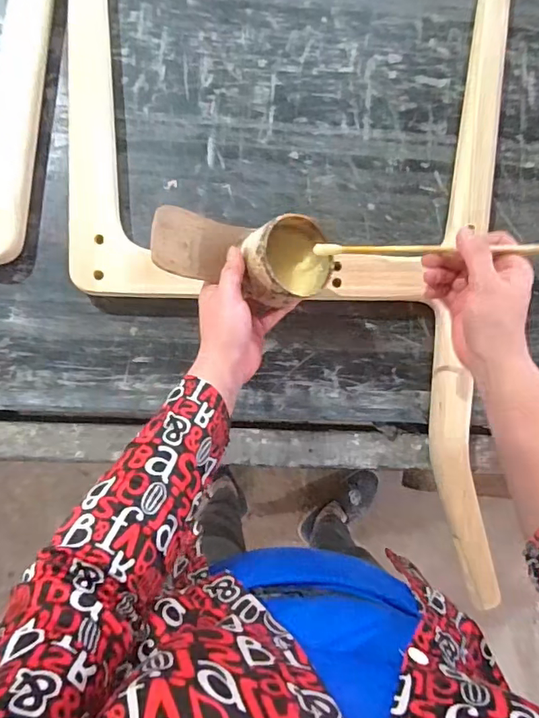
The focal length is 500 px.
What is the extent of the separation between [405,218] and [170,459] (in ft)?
1.375

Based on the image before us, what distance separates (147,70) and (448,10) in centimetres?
38.2

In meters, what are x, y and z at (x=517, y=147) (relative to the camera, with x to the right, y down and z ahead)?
(0.312, -0.264, 0.621)

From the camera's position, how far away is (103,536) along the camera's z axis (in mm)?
339

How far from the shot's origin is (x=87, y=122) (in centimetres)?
56.4

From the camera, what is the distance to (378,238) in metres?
0.614

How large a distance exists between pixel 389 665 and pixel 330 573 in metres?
0.156

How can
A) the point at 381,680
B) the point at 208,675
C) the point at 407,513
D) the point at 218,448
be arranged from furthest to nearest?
the point at 407,513
the point at 218,448
the point at 381,680
the point at 208,675

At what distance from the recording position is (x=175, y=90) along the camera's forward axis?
0.606 m

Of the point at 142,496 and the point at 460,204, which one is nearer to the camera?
the point at 142,496

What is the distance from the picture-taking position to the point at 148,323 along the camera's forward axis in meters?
0.588

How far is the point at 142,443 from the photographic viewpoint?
38.9 cm

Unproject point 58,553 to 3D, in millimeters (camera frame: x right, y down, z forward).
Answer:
(-140, 130, 329)

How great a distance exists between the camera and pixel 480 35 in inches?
23.66

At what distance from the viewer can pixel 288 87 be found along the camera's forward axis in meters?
0.612

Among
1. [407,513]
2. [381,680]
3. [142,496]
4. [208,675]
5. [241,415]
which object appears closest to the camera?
[208,675]

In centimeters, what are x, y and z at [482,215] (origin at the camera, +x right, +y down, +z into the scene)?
(24.9, -16.7, 57.7)

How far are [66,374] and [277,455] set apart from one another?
0.265m

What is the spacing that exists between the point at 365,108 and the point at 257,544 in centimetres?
106.0

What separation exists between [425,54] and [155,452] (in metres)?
0.578

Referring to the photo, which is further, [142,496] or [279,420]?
[279,420]

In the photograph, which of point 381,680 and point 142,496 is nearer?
point 381,680

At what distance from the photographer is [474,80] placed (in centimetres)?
60.1
